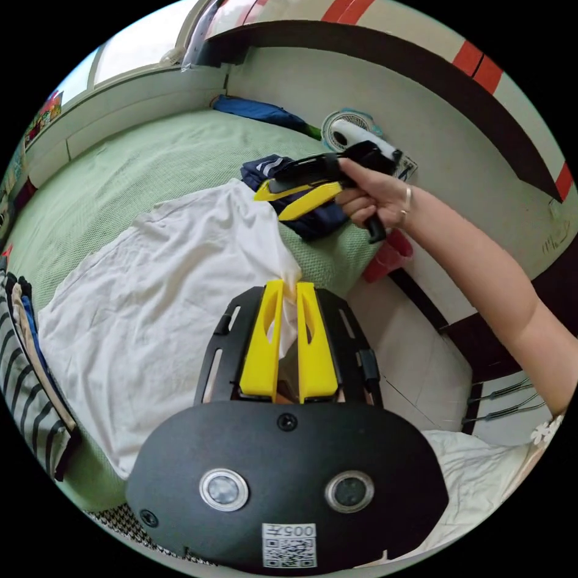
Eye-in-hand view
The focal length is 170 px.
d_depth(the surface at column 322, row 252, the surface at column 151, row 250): 107mm
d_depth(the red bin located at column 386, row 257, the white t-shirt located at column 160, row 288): 615mm
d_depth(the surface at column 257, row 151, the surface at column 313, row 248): 143mm
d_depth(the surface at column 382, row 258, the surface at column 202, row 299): 625mm
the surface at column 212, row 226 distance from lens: 297mm
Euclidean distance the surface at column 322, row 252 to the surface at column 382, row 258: 685mm
